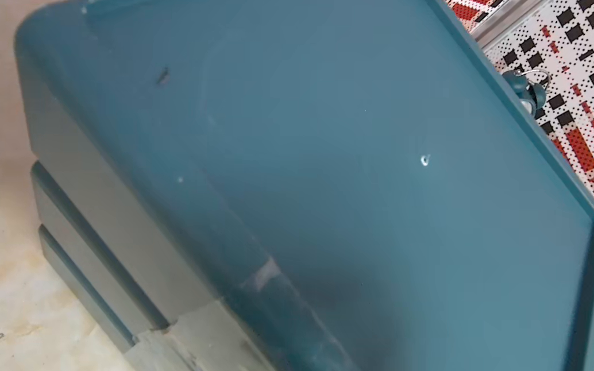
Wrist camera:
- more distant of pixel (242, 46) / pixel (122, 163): pixel (242, 46)
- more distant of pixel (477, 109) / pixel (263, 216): pixel (477, 109)
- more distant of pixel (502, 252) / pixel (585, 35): pixel (585, 35)
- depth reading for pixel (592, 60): 61.5 centimeters
